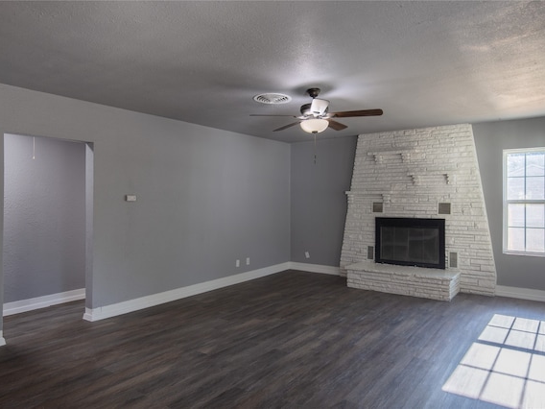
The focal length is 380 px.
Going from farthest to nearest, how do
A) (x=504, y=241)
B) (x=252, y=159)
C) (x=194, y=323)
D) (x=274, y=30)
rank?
(x=252, y=159), (x=504, y=241), (x=194, y=323), (x=274, y=30)

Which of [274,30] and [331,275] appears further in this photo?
[331,275]

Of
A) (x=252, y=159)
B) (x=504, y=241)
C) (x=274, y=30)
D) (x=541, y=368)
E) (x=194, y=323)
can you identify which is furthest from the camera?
(x=252, y=159)

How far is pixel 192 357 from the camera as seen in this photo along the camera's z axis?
3.47 m

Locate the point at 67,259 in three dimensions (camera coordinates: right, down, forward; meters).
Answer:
(-3.02, 0.81, 5.57)

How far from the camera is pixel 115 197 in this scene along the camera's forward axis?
15.6ft

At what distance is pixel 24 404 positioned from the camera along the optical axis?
2676mm

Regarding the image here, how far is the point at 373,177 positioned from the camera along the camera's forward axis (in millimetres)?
6793

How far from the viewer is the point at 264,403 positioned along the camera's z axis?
268 centimetres

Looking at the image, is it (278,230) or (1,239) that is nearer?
(1,239)

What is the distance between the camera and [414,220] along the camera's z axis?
20.9 ft

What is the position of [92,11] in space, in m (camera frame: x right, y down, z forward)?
(-1.11, -1.20, 2.34)

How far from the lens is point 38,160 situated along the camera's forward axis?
205 inches

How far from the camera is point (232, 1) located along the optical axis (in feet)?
7.25

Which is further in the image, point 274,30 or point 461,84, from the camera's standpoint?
point 461,84

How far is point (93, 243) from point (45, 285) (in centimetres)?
145

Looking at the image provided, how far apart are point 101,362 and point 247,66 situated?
292cm

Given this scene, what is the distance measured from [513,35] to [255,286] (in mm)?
4892

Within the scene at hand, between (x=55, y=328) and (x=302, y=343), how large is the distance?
2.81 m

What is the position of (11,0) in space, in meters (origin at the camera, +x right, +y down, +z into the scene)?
(-1.53, -1.20, 2.22)

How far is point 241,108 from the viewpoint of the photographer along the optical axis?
4.79 meters

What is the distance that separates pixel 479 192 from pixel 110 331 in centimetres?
549

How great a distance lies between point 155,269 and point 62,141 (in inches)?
90.8
